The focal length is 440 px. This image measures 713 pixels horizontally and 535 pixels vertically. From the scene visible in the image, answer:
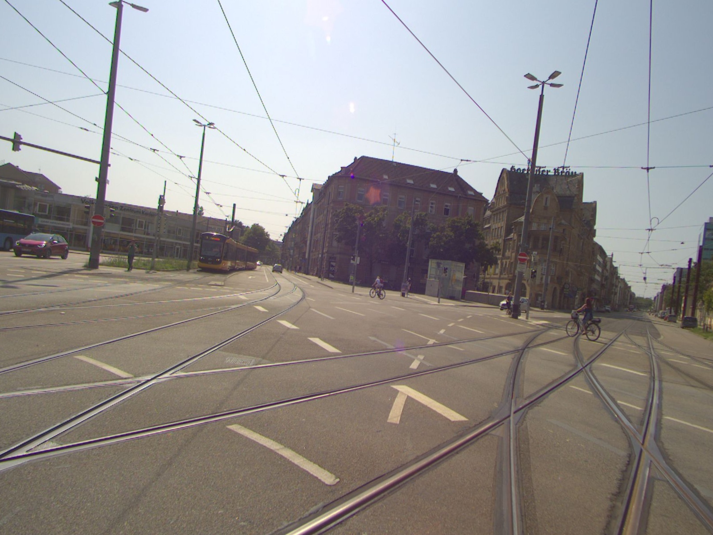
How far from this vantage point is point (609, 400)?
7.06m

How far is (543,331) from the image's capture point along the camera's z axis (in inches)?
799

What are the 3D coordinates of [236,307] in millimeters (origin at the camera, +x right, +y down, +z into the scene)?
(-3722, 1210, 13794)

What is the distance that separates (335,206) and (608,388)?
61450mm

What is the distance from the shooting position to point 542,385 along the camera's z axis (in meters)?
7.56

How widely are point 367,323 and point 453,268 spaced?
37755 mm

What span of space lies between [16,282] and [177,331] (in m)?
8.27

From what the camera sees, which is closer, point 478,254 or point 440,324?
point 440,324

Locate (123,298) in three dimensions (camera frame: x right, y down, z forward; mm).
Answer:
(-6693, 867, 12824)

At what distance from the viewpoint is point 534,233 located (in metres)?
73.4

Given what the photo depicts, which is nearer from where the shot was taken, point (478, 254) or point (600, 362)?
point (600, 362)

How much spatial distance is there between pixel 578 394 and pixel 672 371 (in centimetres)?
650

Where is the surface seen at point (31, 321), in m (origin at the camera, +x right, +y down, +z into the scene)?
(-5.58, 0.90, 7.70)

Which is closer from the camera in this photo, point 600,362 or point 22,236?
point 600,362

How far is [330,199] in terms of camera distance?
70.9m

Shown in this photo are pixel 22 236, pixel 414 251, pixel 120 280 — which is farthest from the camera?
pixel 414 251

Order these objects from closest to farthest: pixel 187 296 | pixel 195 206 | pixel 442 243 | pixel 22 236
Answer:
pixel 187 296 → pixel 22 236 → pixel 195 206 → pixel 442 243

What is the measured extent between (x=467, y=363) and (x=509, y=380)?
1309 millimetres

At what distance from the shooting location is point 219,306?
13797 millimetres

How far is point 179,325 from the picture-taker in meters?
9.23

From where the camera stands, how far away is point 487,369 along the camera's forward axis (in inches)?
333

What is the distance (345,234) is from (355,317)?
42944 millimetres

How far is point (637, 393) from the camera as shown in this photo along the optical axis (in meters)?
7.86
